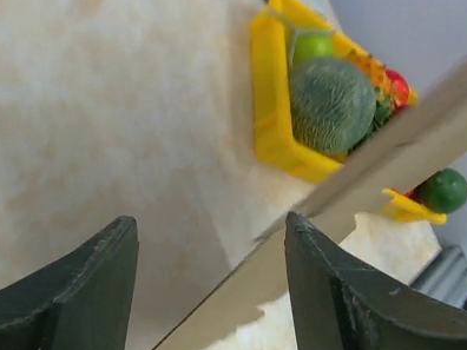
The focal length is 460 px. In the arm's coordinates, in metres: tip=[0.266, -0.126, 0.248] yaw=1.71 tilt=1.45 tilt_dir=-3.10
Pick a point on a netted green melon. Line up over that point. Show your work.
Netted green melon: pixel (333, 96)
Spot straight below the gripper: (2, 334)
Offset right in the picture: about 0.260 m
Offset up in the picture: about 0.265 m
Picture right, in the arm's axes = (cos(yaw), sin(yaw)) = (cos(1.71), sin(1.71)) = (-0.139, 0.990)
Picture up, in the arm's axes = (-sin(yaw), cos(yaw)) = (-0.990, -0.139)
Move = offset right * picture right + offset up * picture up = 0.260 * (-0.139, 0.990) + 0.265 * (-0.990, -0.139) = (-0.298, 0.221) m
Goal = tip + move = (0.266, -0.126) + (-0.298, 0.221) = (-0.032, 0.095) m
Length of the move = sqrt((-0.298)^2 + 0.221^2) = 0.371 m
Lined up already (within 0.02 m)? 0.371 >= 0.02, so no
